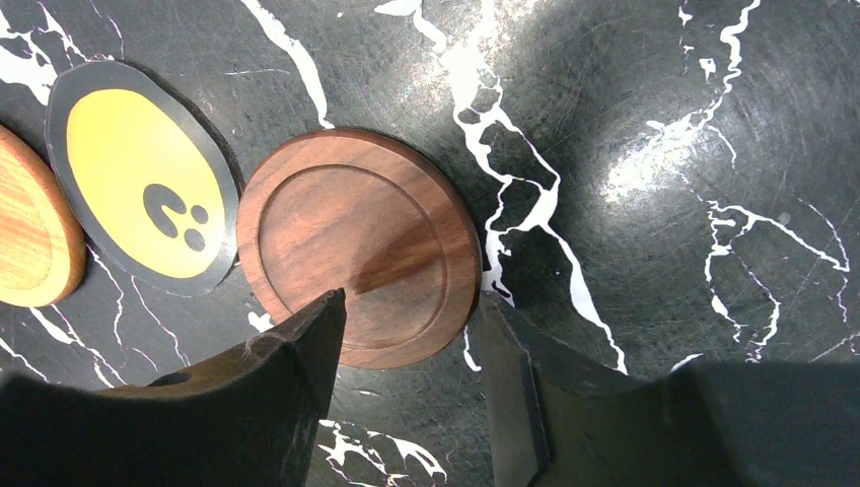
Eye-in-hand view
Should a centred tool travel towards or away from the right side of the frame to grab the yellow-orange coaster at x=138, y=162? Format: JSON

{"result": "away from"}

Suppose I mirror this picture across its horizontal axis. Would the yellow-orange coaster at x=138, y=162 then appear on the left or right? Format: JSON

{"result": "left"}

